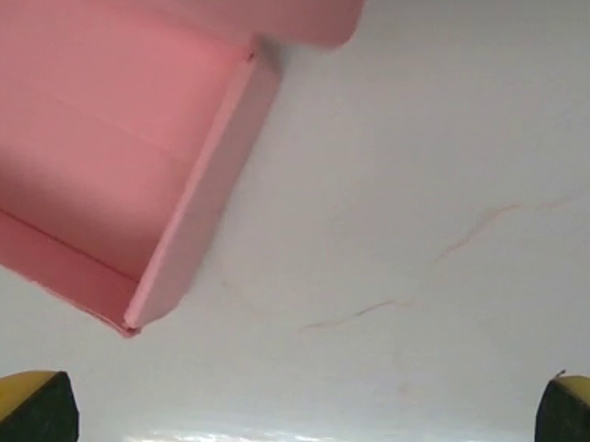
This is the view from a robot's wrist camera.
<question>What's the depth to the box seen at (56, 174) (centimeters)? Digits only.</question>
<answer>25.8</answer>
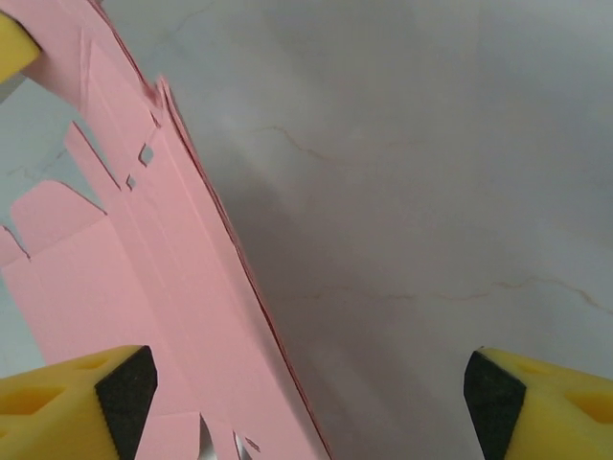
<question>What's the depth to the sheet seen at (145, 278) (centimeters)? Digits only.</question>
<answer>22.2</answer>
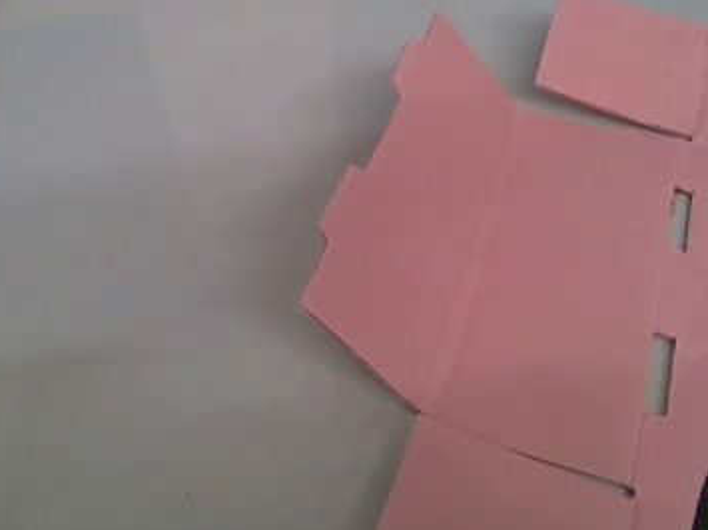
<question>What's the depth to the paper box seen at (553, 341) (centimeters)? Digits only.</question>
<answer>18.2</answer>
